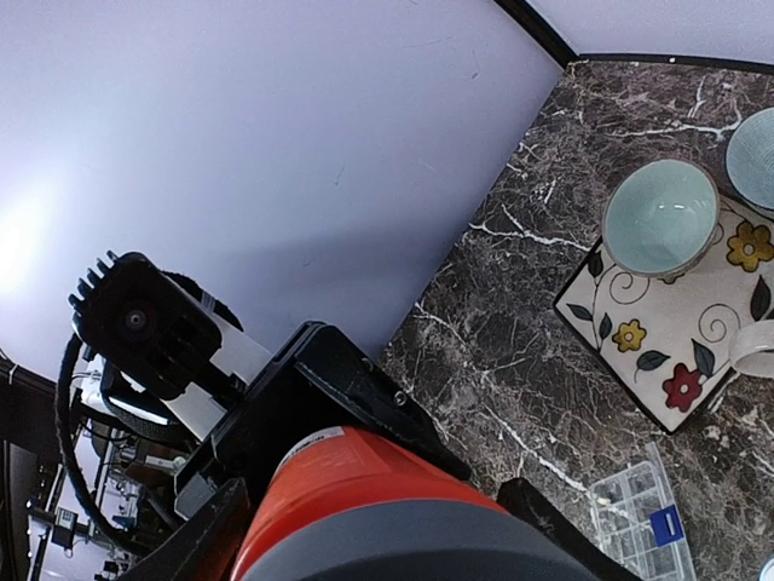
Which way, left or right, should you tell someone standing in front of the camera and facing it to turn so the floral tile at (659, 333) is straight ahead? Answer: left
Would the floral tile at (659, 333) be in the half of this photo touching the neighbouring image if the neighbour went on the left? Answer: no
